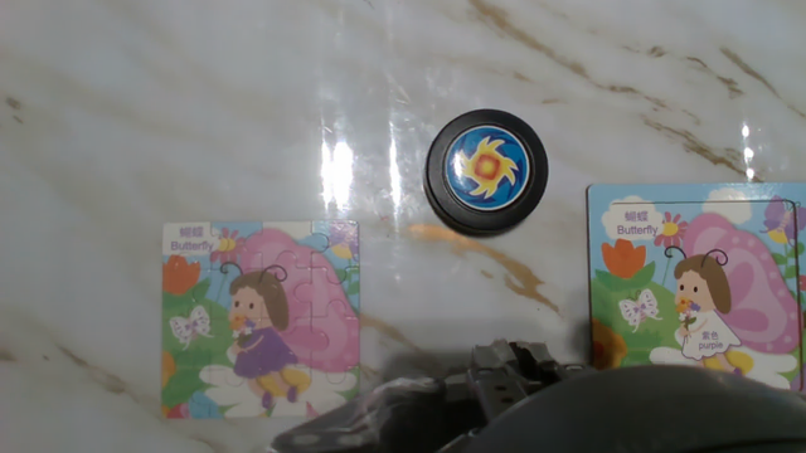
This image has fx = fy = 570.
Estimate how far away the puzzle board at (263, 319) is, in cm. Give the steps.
Actual span ≈ 12.1 cm
Edge pixels: (161, 319), (358, 319)
Apparent span = 358 − 161 = 197 px
Distance = focal length × actual span ÷ apparent span = 570 × 12.1 ÷ 197 = 35.0 cm
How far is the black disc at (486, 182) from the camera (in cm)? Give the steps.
Actual span ≈ 7.4 cm
Edge pixels: (486, 110), (486, 234)
Apparent span = 234 − 110 = 124 px
Distance = focal length × actual span ÷ apparent span = 570 × 7.4 ÷ 124 = 34.0 cm
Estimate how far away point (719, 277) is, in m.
0.37
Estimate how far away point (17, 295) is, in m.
0.35
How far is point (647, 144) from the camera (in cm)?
37.1
